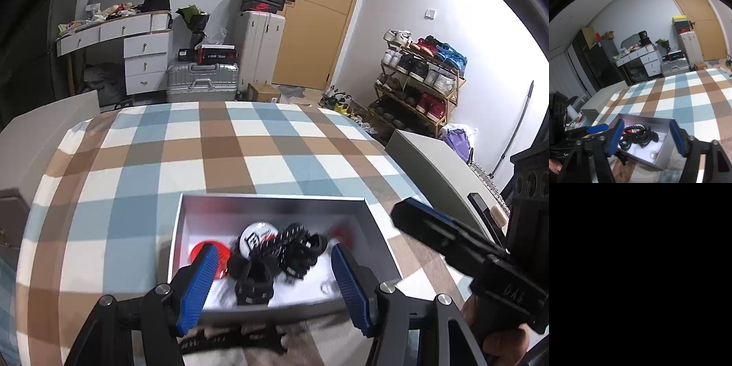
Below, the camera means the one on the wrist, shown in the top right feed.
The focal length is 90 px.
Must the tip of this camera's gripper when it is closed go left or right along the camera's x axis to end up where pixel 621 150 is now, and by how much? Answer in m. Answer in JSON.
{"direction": "left", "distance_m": 0.057}

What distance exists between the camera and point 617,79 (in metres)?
2.114

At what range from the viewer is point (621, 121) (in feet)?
0.349

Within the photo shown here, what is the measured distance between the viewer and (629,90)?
1.960 ft

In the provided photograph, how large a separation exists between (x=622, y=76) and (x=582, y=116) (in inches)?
57.74

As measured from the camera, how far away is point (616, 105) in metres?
0.493

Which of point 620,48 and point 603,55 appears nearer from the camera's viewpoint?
point 603,55

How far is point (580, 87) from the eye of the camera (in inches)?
112.88

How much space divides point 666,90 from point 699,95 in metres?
0.161

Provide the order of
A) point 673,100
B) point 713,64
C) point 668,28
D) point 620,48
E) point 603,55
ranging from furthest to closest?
point 620,48 → point 603,55 → point 668,28 → point 713,64 → point 673,100

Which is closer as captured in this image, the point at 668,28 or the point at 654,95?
the point at 654,95

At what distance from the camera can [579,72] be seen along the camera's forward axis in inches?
100.42

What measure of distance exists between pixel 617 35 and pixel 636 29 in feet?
1.827

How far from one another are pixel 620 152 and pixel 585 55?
283.6 centimetres

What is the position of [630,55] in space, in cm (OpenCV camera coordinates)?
(-21.9, -74.9, 168.0)

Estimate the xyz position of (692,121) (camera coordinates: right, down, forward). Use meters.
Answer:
(0.137, 0.077, 0.191)

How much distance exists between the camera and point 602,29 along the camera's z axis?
76.06 inches

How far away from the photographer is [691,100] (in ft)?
0.843

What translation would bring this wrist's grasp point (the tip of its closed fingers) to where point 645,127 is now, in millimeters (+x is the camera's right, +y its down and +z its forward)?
(1, 52, 99)

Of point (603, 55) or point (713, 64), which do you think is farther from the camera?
point (603, 55)

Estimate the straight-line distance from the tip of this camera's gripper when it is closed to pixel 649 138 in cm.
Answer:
8.3

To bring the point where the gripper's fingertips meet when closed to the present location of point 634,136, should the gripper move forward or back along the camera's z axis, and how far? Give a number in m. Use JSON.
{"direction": "forward", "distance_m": 0.077}

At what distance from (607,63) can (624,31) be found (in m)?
0.937

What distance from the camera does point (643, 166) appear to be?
0.141m

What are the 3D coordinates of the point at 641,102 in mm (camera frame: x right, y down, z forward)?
(3, 51, 396)

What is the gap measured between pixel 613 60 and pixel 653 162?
2162mm

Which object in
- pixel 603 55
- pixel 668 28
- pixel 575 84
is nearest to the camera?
pixel 668 28
